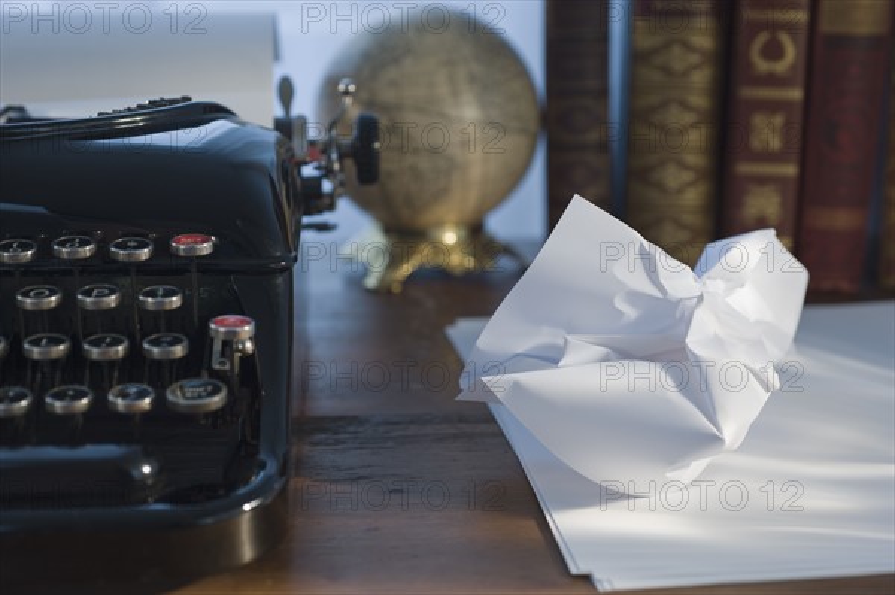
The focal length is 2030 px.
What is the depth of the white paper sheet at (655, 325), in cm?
70.6
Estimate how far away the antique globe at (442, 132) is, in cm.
97.0
